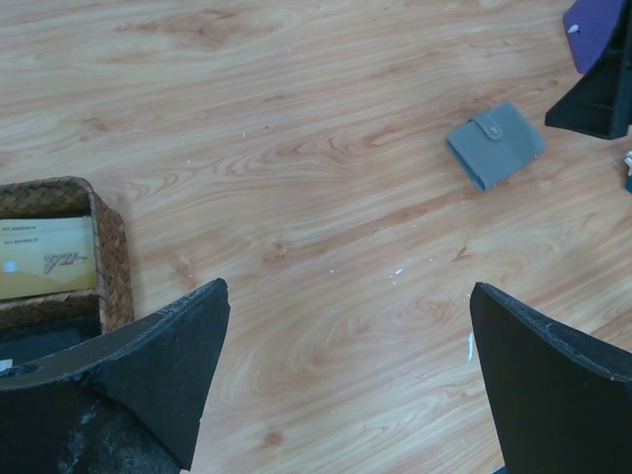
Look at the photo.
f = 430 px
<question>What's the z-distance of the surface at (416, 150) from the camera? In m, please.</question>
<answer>0.485</answer>
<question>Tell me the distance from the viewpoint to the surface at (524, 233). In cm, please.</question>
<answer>46.8</answer>
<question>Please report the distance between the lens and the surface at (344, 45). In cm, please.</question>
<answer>52.0</answer>
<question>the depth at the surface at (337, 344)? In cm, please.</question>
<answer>40.8</answer>
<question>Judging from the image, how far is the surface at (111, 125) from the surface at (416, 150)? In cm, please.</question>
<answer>32.5</answer>
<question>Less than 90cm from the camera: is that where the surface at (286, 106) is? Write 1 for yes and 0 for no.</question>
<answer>1</answer>
